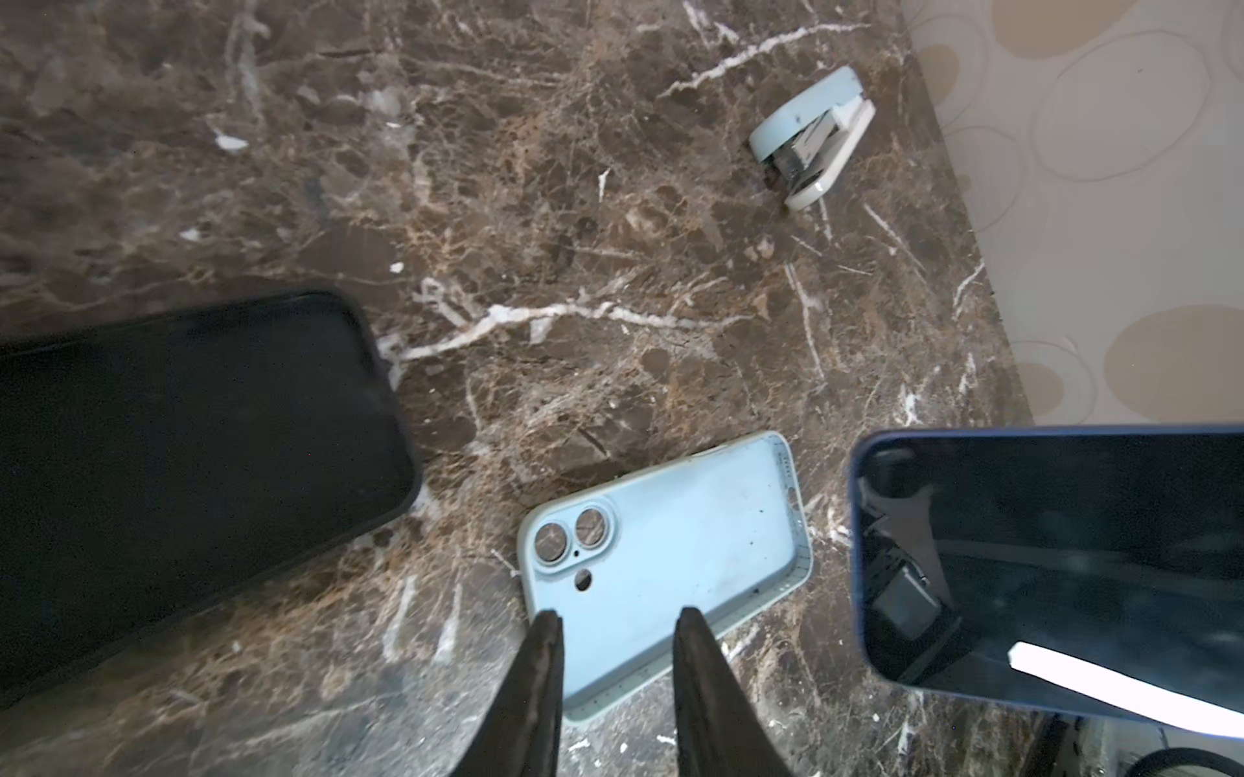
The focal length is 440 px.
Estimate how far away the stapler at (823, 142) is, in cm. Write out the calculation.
Physical span ≈ 4.8 cm
Edges: (793, 97), (841, 169)
Apparent span = √((841 − 793)² + (169 − 97)²) = 87 px
Depth = focal length × physical span ÷ apparent span = 440 × 4.8 ÷ 87 = 24.3 cm
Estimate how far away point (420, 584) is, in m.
0.14
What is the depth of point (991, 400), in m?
0.38
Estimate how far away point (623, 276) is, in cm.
20.4
